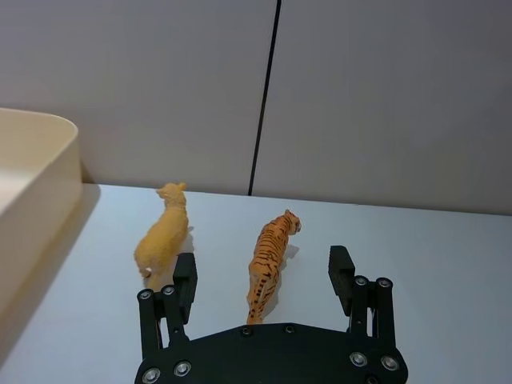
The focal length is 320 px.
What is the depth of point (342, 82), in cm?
31.9
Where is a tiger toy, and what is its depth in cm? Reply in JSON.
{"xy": [271, 259], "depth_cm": 23.7}
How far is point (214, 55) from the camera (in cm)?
30.0
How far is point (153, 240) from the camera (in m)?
0.235
